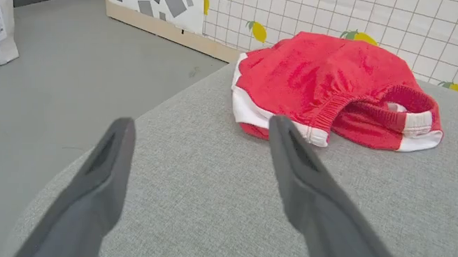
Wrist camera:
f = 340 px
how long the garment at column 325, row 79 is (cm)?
19.6 centimetres.

